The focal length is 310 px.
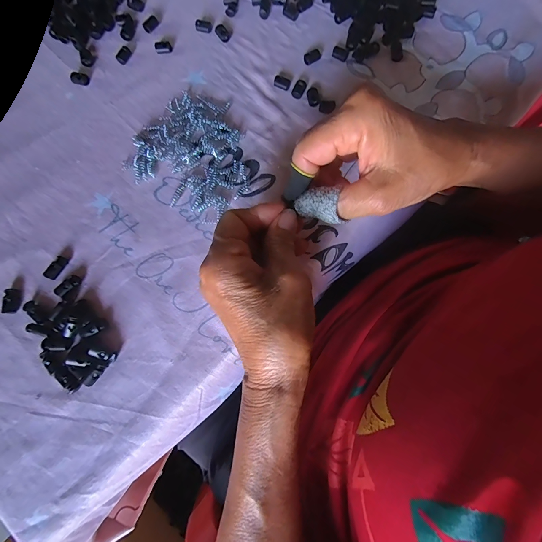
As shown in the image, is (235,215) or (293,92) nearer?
(235,215)

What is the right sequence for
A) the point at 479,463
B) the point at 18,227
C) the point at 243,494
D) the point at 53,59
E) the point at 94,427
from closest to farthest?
the point at 479,463
the point at 243,494
the point at 94,427
the point at 18,227
the point at 53,59

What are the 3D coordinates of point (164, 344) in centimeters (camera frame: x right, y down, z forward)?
(-8.7, 6.0, 25.4)

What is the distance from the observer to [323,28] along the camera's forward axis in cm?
31.1

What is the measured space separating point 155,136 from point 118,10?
0.493 feet

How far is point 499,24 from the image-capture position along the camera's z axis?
0.302m

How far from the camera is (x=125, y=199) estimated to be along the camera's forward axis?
0.920 ft

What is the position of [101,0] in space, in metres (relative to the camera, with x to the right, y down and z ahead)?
(-0.171, -0.273, 0.313)

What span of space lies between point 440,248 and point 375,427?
0.178 m

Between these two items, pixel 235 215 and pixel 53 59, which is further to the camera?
pixel 53 59

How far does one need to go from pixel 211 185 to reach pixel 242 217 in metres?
0.084

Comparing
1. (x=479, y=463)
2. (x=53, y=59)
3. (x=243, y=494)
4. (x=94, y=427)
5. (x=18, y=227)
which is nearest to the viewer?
(x=479, y=463)

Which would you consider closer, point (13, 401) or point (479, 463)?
point (479, 463)

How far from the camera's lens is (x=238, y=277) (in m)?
0.184

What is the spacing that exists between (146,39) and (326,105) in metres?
0.195

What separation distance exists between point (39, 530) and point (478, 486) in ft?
0.958

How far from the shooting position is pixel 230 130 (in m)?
0.287

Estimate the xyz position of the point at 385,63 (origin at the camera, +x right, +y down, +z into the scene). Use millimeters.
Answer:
(112, -203, 299)

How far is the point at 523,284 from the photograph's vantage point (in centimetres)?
18.2

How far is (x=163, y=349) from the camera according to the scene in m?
0.253

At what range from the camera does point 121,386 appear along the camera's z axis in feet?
0.812

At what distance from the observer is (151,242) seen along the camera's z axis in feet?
0.890

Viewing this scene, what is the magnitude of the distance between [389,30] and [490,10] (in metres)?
0.104
